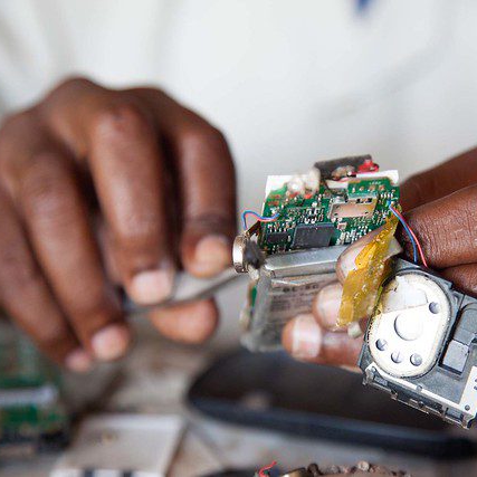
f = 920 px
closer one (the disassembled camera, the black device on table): The disassembled camera.
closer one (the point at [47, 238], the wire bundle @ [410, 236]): The wire bundle @ [410, 236].
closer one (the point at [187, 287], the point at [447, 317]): The point at [447, 317].
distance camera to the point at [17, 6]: 425mm.
